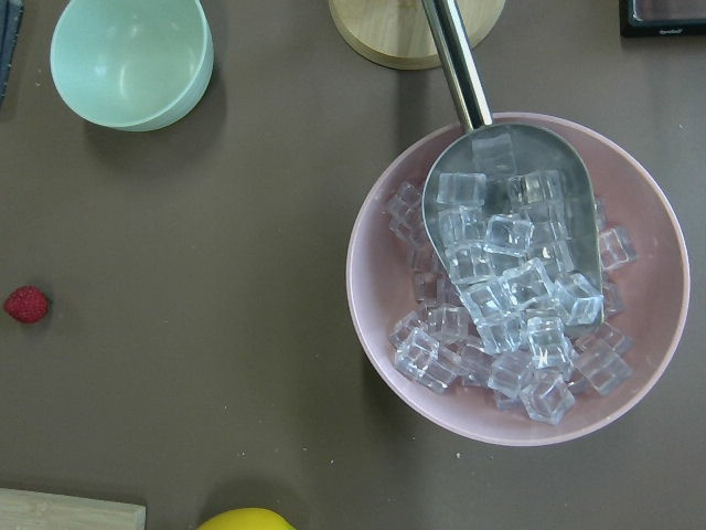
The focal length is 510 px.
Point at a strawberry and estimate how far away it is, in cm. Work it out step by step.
Pixel: (28, 304)
Endpoints: (14, 291), (42, 319)
Size in the image = √((42 − 14)² + (319 − 291)²) = 40 px
True size ≈ 3.2 cm
Distance = focal length × true size / size in the image = 510 × 3.2 / 40 = 40.8 cm
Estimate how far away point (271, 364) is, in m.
0.417
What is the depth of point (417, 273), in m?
0.386
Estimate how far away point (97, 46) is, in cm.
43.7
